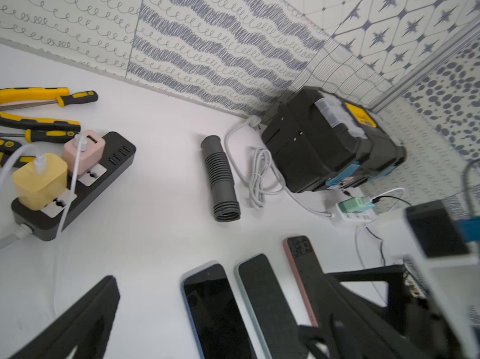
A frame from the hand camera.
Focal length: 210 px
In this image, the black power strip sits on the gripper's left.
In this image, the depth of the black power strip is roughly 0.291 m.
